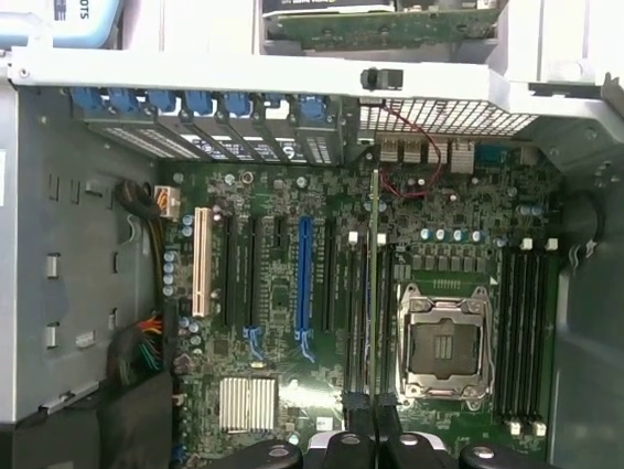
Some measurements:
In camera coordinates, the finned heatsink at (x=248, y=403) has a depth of 34.9 centimetres.
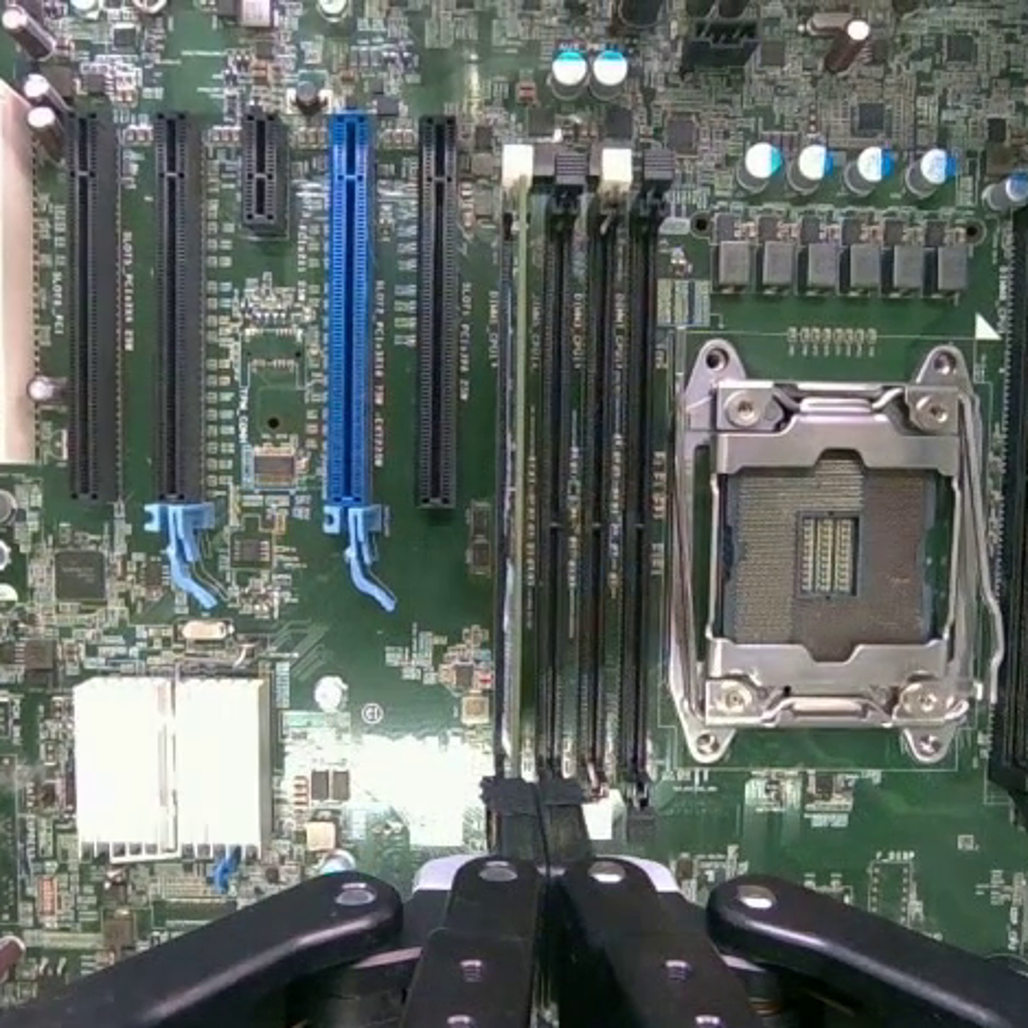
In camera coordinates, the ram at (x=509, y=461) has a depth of 20.8 centimetres.
